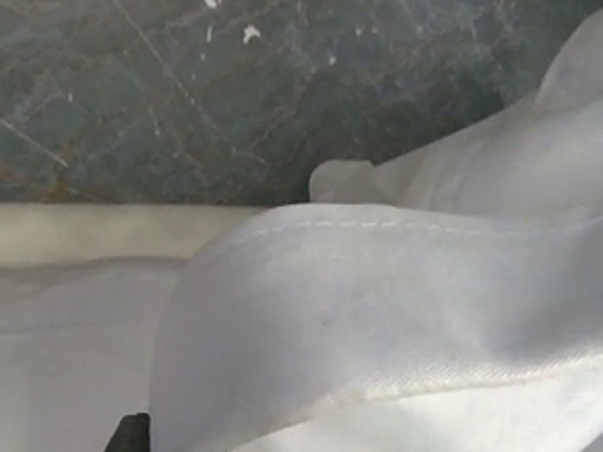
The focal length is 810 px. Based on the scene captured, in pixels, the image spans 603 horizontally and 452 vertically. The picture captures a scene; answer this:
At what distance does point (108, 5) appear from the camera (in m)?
0.375

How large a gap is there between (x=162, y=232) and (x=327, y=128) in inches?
4.53

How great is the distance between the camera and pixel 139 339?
0.293 m

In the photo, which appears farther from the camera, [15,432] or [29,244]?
[29,244]

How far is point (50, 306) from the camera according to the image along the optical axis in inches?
11.36

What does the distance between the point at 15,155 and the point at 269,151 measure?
0.401ft

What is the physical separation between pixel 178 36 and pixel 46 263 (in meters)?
0.136

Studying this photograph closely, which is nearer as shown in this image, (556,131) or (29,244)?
(556,131)

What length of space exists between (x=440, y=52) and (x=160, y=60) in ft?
0.550

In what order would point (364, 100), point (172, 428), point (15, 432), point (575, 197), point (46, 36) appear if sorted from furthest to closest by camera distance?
point (364, 100) > point (46, 36) > point (15, 432) > point (575, 197) > point (172, 428)

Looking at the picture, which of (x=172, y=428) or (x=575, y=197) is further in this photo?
(x=575, y=197)

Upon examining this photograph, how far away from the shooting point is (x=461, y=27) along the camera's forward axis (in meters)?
0.485

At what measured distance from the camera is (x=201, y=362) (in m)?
0.120

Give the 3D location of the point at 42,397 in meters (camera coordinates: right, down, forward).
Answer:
(-0.091, 0.060, 0.271)

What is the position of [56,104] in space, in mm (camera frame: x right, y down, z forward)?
(-106, -53, 348)

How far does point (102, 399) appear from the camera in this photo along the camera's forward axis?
27.7 cm

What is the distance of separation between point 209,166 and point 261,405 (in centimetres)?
27.4

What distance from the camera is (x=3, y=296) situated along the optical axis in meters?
0.285

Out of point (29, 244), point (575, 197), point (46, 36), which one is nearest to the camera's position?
point (575, 197)

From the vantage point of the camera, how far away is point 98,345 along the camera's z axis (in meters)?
0.288

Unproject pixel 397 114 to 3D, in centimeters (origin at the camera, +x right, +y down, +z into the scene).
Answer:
(4.8, -5.7, 44.3)

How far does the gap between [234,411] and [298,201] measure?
287 millimetres

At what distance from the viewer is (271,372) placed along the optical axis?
0.372 ft
